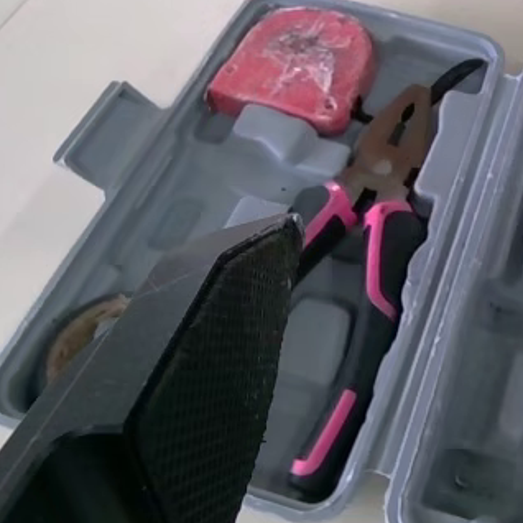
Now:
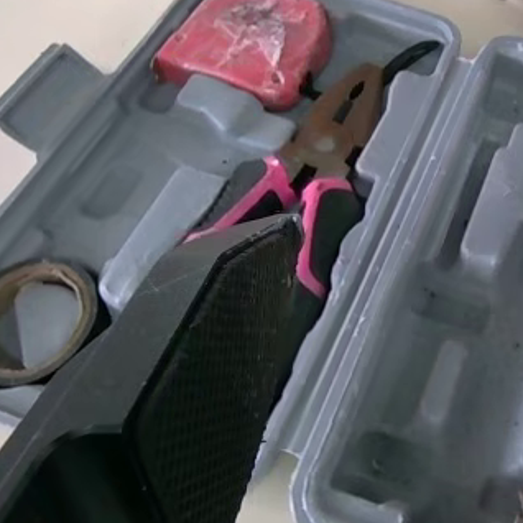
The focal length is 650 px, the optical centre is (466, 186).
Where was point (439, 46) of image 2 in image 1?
[484, 64]
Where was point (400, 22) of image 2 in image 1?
[443, 42]
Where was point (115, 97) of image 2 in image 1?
[174, 131]
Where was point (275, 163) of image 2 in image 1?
[336, 189]
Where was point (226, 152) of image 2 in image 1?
[285, 179]
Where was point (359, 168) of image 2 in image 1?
[418, 189]
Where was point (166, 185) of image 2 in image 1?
[231, 215]
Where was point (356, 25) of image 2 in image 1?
[400, 47]
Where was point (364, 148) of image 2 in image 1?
[421, 169]
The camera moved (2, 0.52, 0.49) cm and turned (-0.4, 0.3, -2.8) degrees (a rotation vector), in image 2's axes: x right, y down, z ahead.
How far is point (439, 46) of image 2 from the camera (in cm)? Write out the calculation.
Same point in image 1: (484, 64)
Lens distortion: small
Corrected for the turn = (484, 64) rotated by (0.4, -0.3, 2.8) degrees = (487, 60)
Shift in x = 487 − 439 = 48 px
Pixels from centre = 487 − 466 = 21 px
Depth = (focal length × move right − pixels from centre × move ahead) / shift = (650 × 2 − 21 × 0.49) / 48 = (1300 − 10.29) / 48 = 1289.71 / 48 = 26.9 cm
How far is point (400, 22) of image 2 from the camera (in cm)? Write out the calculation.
Same point in image 1: (443, 42)
Lens distortion: small
Corrected for the turn = (443, 42) rotated by (0.4, -0.3, 2.8) degrees = (447, 36)
Shift in x = 447 − 400 = 47 px
Pixels from centre = 447 − 466 = -19 px
Depth = (focal length × move right − pixels from centre × move ahead) / shift = (650 × 2 − (-19) × 0.49) / 47 = (1300 − (-9.31)) / 47 = 1309.31 / 47 = 27.9 cm
